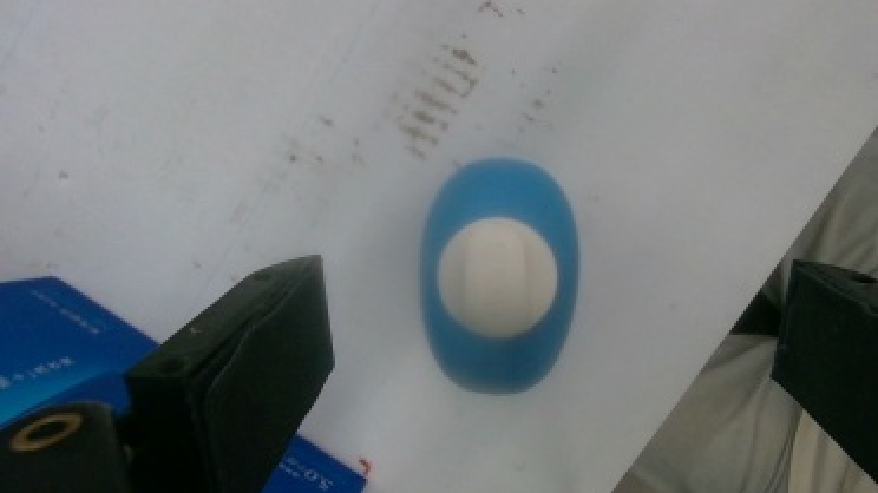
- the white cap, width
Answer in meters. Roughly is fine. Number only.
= 0.03
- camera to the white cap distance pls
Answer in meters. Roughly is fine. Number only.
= 0.13
